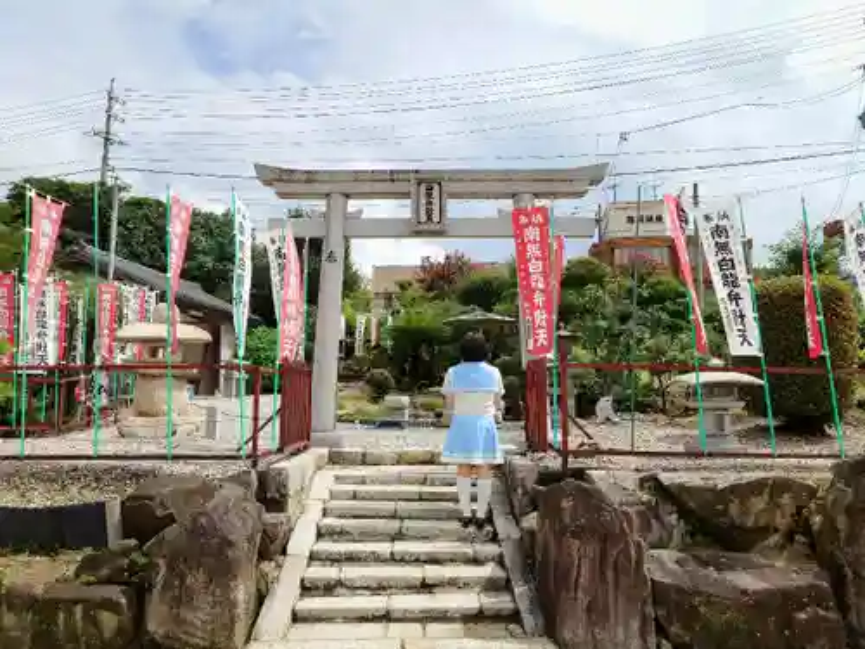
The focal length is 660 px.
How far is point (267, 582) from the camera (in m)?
5.574
